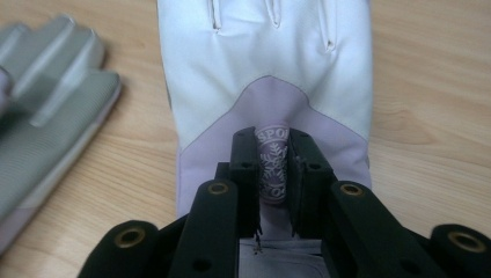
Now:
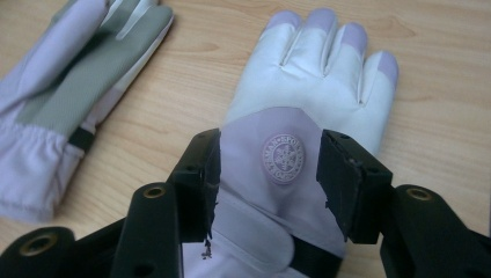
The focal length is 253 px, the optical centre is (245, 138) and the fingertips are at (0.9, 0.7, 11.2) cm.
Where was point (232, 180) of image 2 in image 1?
out of view
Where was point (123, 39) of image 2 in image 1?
[42, 127]
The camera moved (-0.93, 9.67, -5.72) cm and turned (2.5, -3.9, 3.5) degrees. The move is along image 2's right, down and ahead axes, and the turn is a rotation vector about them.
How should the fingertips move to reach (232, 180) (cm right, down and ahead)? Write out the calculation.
In image 1: out of view, so can't triangulate
Estimated depth: about 14.2 cm
Right of the camera = (x - centre x) * depth / focal length = (232 - 245) * 14.2 / 253 = -0.7 cm
Down from the camera = (y - centre y) * depth / focal length = (180 - 138) * 14.2 / 253 = 2.4 cm
Offset = (right, down, depth) - fingertips = (-0.7, 2.4, 14.2) - (0.9, 0.7, 11.2) = (-1.6, 1.7, 3.0) cm
Between the fingers? no
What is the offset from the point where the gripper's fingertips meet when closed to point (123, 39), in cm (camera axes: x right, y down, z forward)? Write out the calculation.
In image 1: (42, 127)
Lens distortion: small
With the camera's turn undone = (42, 127) rotated by (-2.5, 3.9, -3.5) degrees = (69, 150)
Disparity in y = 150 - 39 = 111 px
Pixels from centre = 150 - 138 = 12 px
Depth = (focal length * move down - pixels from centre * move ahead) / disparity = (253 * 9.67 - 12 * (-5.72)) / 111 = (2446.51 - (-68.64)) / 111 = 2515.15 / 111 = 22.7 cm
Right of the camera = (x - centre x) * depth / focal length = (123 - 245) * 22.7 / 253 = -10.9 cm
Down from the camera = (y - centre y) * depth / focal length = (39 - 138) * 22.7 / 253 = -8.9 cm
Offset = (right, down, depth) - fingertips = (-10.9, -8.9, 22.7) - (0.9, 0.7, 11.2) = (-11.8, -9.6, 11.5) cm
Between the fingers? no
